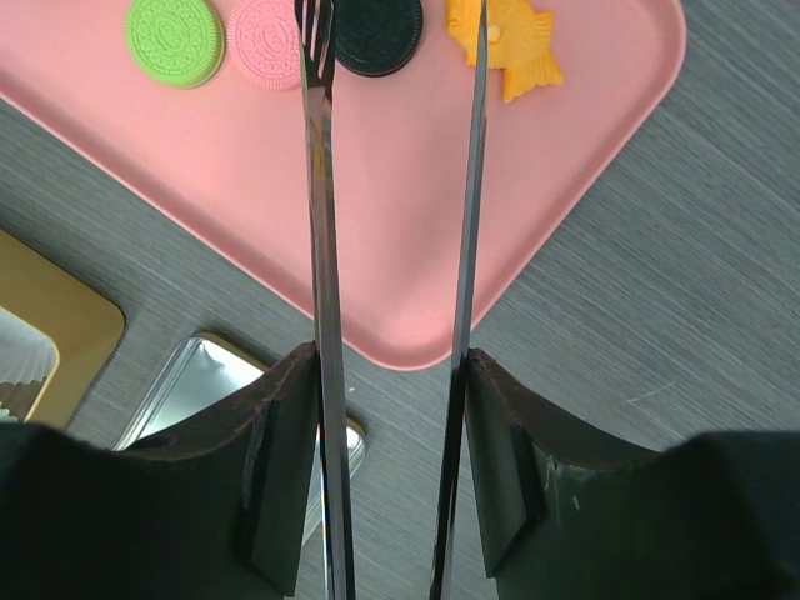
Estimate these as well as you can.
Q: If air were blown at the pink tray seen at 213,153 from the outside inward toward the photo's middle, which way would the pink tray seen at 213,153 be pushed, left or right?
A: right
Q: If the pink tray seen at 213,153 were pushed sideways toward the image's nearest edge, would it go right or left?
A: left
